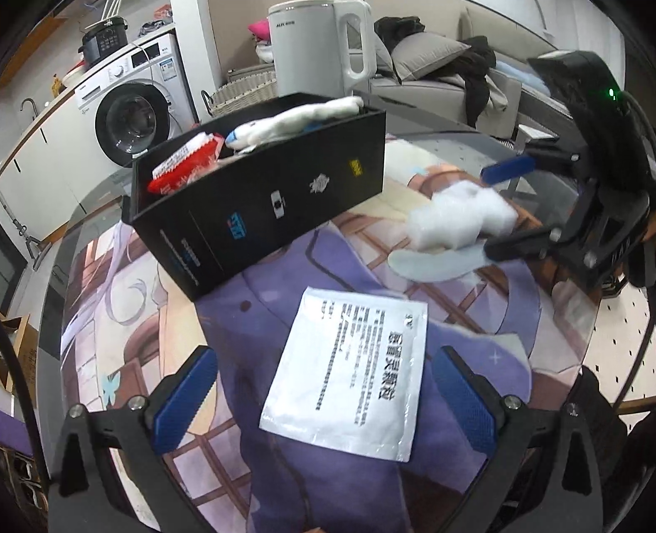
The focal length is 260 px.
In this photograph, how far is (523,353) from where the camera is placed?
11.1 cm

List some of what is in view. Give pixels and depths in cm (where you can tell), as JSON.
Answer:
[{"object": "white plush toy", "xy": [294, 120], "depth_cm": 17.3}, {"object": "washing machine", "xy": [128, 109]}, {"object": "flat silver sachet", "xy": [348, 371], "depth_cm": 11.6}, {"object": "black box", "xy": [261, 197], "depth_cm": 14.2}, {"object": "white kettle", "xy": [323, 43]}, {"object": "red packet", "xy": [182, 168], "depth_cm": 14.1}]

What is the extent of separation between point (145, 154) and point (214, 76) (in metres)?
1.257

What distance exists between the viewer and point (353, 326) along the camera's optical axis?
0.131 meters

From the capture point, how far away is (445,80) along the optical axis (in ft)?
3.442

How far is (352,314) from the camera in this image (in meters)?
0.136

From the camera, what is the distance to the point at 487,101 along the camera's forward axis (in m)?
1.054

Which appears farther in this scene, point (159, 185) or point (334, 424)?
point (159, 185)

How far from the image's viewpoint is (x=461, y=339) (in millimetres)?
124

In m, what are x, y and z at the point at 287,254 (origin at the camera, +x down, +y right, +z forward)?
(-0.009, -0.028, 0.174)

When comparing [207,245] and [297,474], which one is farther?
[207,245]

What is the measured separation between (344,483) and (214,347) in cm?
10.2

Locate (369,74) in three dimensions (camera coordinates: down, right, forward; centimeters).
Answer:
(-33.5, 7.2, 35.0)

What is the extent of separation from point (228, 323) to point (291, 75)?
430mm

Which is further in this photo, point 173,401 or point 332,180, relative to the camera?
point 332,180

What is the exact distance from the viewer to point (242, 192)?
13.2 centimetres

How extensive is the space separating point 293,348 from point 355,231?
0.316ft

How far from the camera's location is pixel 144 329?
14.2 centimetres
